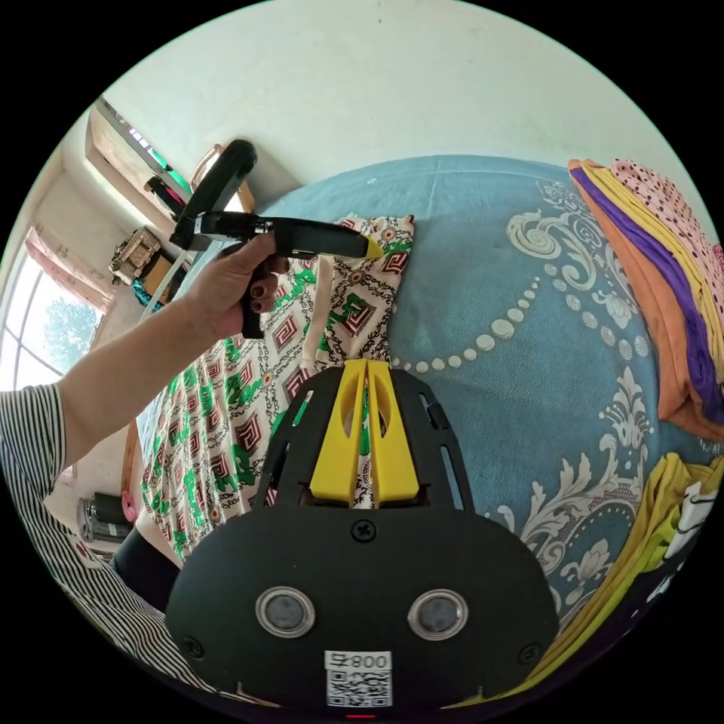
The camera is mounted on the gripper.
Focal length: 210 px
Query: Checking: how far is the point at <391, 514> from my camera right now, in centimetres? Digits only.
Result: 4.8
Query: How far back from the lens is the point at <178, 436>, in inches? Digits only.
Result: 13.5
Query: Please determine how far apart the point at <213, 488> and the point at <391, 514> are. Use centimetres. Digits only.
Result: 33.7
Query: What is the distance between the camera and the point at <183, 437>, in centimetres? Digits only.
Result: 33.2
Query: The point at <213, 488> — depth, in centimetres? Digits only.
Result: 24.5
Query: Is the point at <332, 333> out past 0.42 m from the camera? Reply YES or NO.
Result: NO
